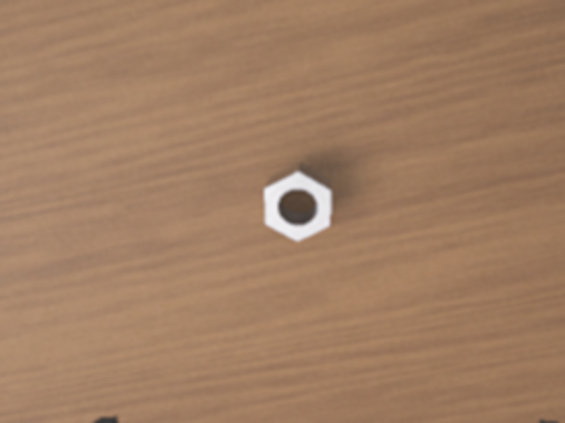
(1) Please tell me the depth of the nut at 297,219 as seen from the camera.
Solution: Approximately 224 millimeters
(2) Estimate the camera's range to pixel 413,240.
Solution: Approximately 232 millimeters
(3) does pixel 236,309 sit closer to the lens than pixel 338,57 does
Reply YES or NO.
Solution: NO
(4) camera to pixel 242,188 distance pls
Solution: Approximately 228 millimeters
(5) Pixel 553,221 from the nut at 297,219, distance?
Solution: Approximately 110 millimeters
(6) What's the length of the vector from pixel 338,57 to pixel 347,67?
Solution: Approximately 5 millimeters
(7) Estimate, in the real 3D scene, the distance from pixel 413,240 to pixel 242,188.
Solution: Approximately 77 millimeters
(8) Camera distance of pixel 347,67?
Solution: Approximately 206 millimeters
